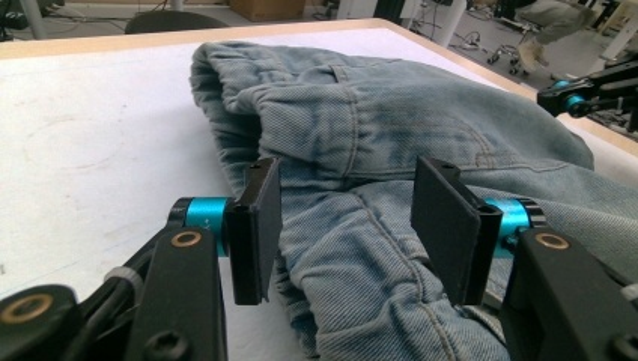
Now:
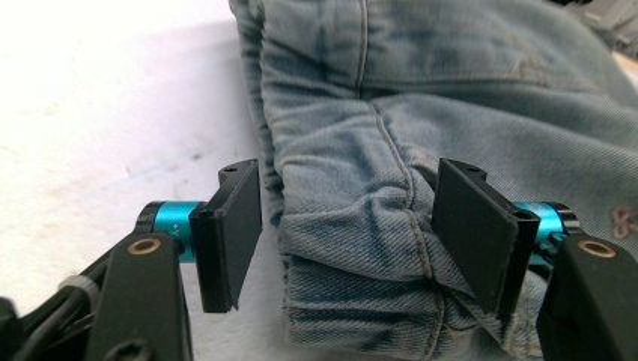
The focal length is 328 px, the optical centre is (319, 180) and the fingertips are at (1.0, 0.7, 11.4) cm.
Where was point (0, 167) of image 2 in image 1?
[65, 212]
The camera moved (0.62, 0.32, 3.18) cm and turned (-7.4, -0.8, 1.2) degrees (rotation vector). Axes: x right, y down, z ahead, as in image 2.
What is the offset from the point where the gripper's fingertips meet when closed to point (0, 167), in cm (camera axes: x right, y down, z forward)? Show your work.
Match in image 1: (65, 212)
Lens distortion: small
Without the rotation = (65, 212) rotated by (7.4, 0.8, -1.2) degrees = (74, 175)
Shift in x = 74 - 0 = 74 px
Pixels from centre = 74 - 319 = -245 px
Depth = (focal length × move right - pixels from centre × move ahead) / shift = (328 × 0.62 - (-245) × 3.18) / 74 = (203.36 - (-779.1)) / 74 = 982.46 / 74 = 13.3 cm
Right of the camera = (x - centre x) × depth / focal length = (0 - 319) × 13.3 / 328 = -12.9 cm
Down from the camera = (y - centre y) × depth / focal length = (167 - 180) × 13.3 / 328 = -0.5 cm
Offset = (right, down, depth) - fingertips = (-12.9, -0.5, 13.3) - (1.0, 0.7, 11.4) = (-13.9, -1.2, 1.9) cm
Between the fingers? no
